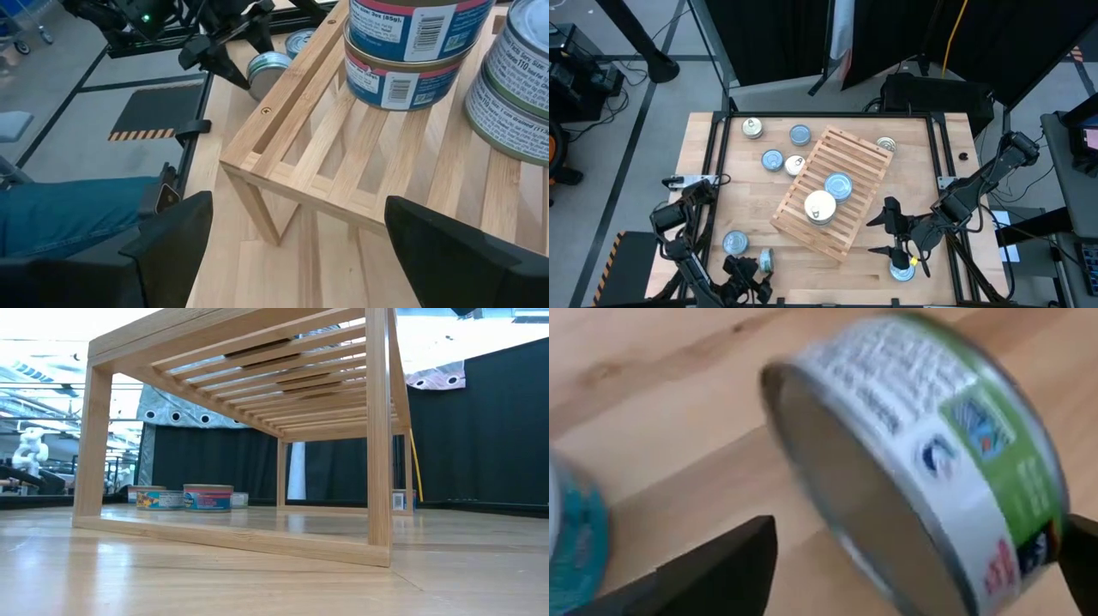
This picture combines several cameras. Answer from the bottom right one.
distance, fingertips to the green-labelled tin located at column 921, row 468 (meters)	0.034
